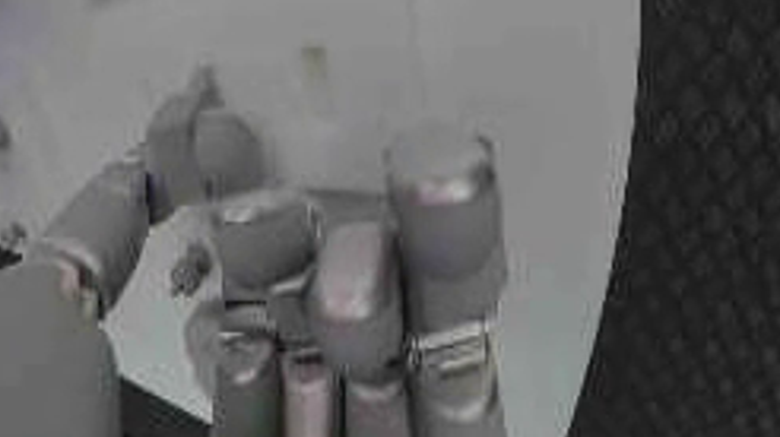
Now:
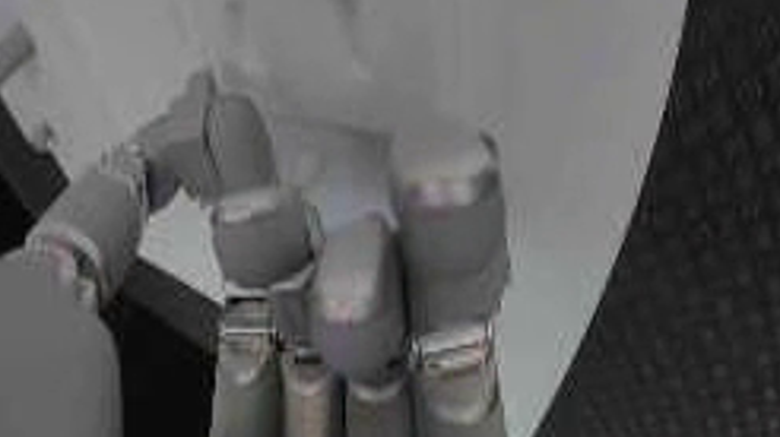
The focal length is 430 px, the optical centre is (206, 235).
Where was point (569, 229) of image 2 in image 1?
[552, 265]
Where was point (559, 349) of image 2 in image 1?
[554, 405]
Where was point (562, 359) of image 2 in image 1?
[559, 415]
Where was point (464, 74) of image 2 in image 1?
[432, 117]
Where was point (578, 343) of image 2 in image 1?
[574, 393]
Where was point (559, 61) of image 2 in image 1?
[523, 84]
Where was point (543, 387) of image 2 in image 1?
out of view
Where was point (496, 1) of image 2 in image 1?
[456, 35]
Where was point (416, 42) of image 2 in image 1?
[383, 85]
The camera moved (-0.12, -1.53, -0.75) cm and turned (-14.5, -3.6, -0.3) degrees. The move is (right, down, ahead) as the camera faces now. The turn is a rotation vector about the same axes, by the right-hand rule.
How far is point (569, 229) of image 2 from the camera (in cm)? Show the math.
Same point in image 1: (552, 265)
Lens distortion: too large to triangulate
Depth by eye ≈ 9.7 cm
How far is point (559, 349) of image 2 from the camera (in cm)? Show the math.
Same point in image 1: (554, 405)
Lens distortion: too large to triangulate
Depth by eye ≈ 12.4 cm
